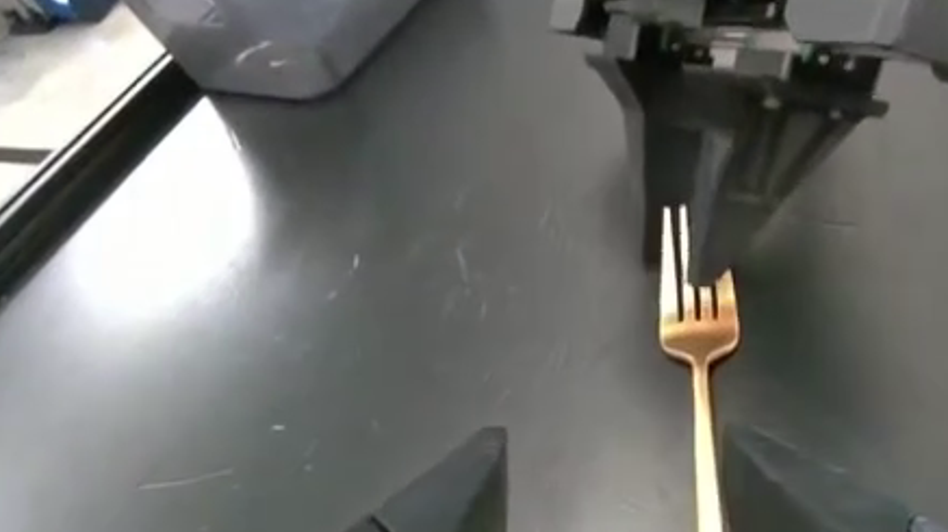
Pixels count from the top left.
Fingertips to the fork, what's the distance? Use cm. 14.6
